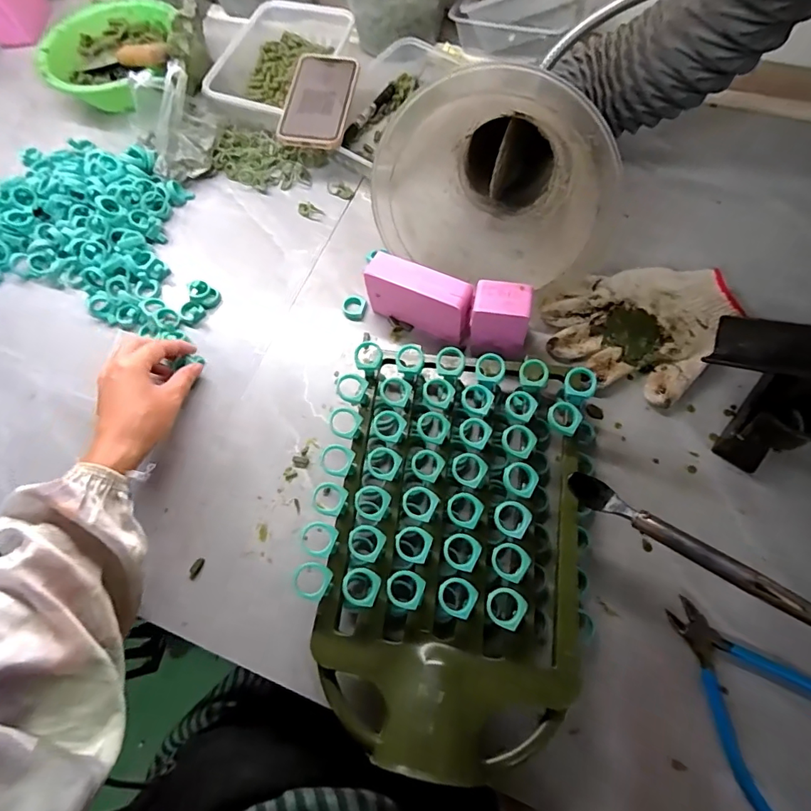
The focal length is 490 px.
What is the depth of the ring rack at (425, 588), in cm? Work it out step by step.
Edges: (450, 349), (431, 783)
True size across the view: about 36.7 cm
Apparent size = sqrt((450 - 431)^2 + (783 - 349)^2) = 434 px
Depth = focal length * true size / apparent size = 490 * 36.7 / 434 = 41.4 cm
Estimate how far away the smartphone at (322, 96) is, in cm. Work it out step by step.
Edges: (329, 56), (305, 148)
True size across the view: about 11.8 cm
Apparent size = sqrt((329 - 305)^2 + (148 - 56)^2) = 95 px
Depth = focal length * true size / apparent size = 490 * 11.8 / 95 = 60.9 cm
